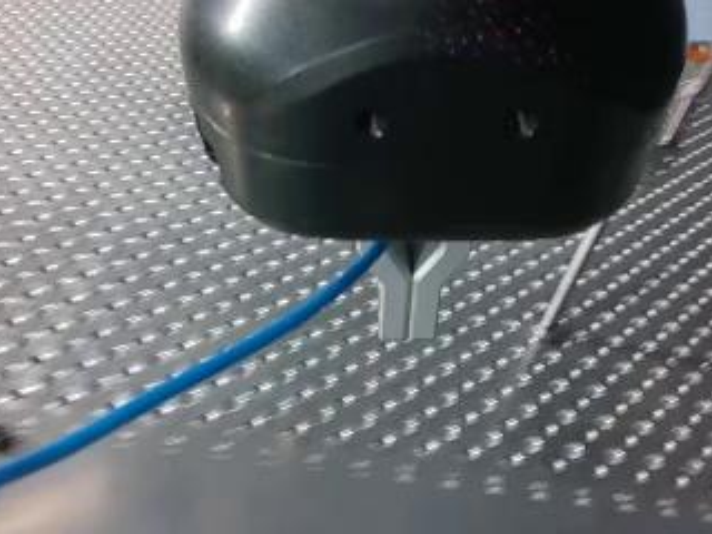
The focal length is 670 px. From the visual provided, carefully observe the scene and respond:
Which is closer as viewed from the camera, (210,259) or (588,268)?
(210,259)

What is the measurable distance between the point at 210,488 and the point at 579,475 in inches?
6.46

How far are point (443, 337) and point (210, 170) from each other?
197mm

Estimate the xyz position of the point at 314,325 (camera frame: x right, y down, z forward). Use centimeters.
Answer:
(-2.1, 3.1, 35.1)

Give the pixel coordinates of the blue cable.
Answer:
(159,390)

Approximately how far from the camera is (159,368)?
314mm

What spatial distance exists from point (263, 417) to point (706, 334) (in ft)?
0.892

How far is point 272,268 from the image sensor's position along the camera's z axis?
0.385 meters

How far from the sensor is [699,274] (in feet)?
1.470

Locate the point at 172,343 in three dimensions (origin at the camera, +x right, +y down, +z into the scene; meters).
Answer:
(-0.089, 0.037, 0.326)

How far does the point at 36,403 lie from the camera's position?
0.288m

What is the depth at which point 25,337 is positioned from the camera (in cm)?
31.5

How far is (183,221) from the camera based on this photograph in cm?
40.2

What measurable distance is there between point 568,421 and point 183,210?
0.817ft

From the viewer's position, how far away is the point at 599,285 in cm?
42.0

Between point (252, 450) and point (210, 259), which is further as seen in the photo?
point (210, 259)

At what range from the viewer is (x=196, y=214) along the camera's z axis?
1.337 feet

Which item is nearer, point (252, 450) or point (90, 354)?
point (252, 450)
